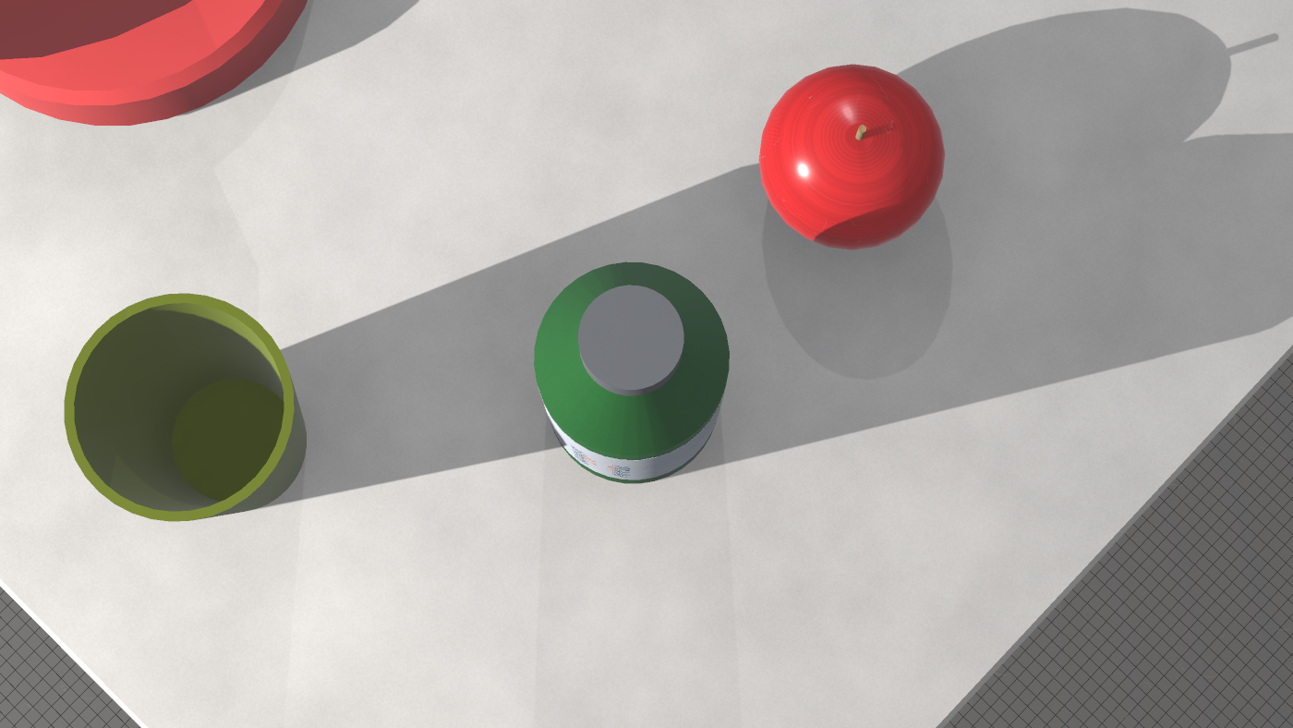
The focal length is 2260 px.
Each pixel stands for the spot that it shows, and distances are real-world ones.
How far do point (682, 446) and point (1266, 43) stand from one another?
26.6cm

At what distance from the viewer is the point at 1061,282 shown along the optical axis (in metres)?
0.78

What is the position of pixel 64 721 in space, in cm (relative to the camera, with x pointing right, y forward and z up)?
(-41.9, 163.0, -25.7)

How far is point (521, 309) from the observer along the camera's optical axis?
0.77 meters

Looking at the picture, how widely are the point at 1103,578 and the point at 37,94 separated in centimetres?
106.9

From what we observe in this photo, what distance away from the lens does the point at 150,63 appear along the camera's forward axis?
29.55 inches

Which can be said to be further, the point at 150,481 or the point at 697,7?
the point at 697,7

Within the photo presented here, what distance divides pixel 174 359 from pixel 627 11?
0.654 ft

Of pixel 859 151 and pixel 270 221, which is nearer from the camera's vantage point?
pixel 859 151

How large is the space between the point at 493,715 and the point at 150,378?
0.521 ft

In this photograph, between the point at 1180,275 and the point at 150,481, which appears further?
the point at 1180,275

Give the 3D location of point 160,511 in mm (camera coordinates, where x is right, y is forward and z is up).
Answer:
(-144, 669, -44)

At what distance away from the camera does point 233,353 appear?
28.82 inches

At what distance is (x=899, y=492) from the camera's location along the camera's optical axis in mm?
765

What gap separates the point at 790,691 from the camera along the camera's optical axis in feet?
2.48

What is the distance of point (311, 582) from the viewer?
761 mm

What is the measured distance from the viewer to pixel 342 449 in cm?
76.7
